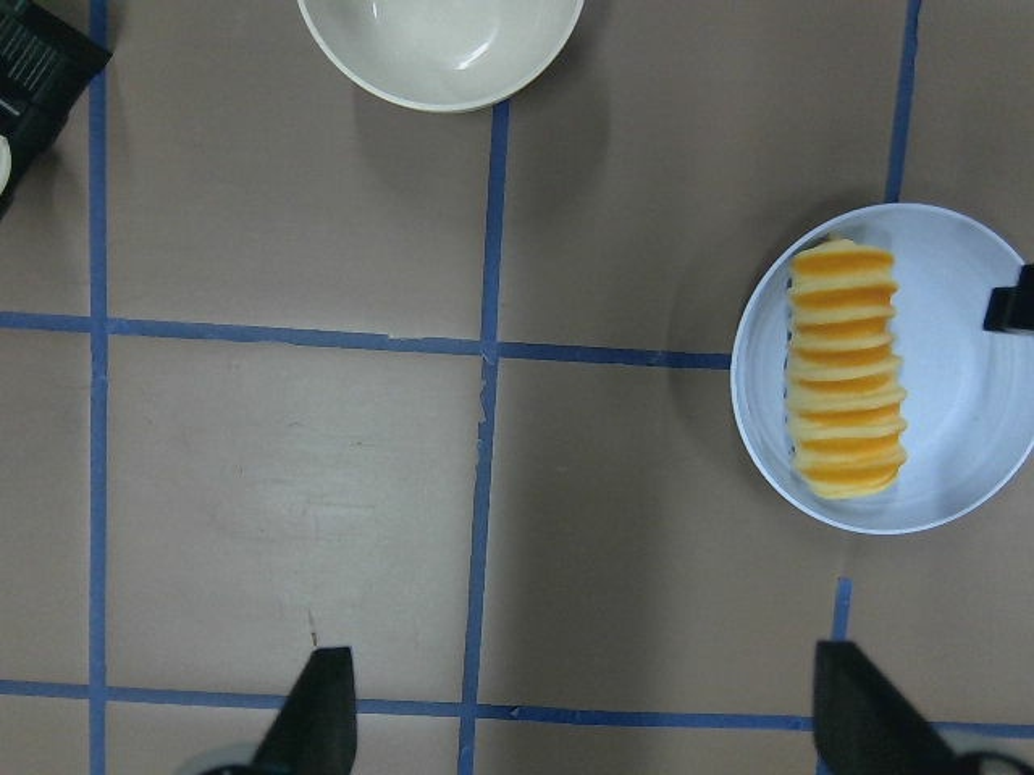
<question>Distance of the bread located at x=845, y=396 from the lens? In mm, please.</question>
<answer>Looks like 434 mm.</answer>
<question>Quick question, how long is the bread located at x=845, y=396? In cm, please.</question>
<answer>Roughly 15.3 cm at its longest.</answer>
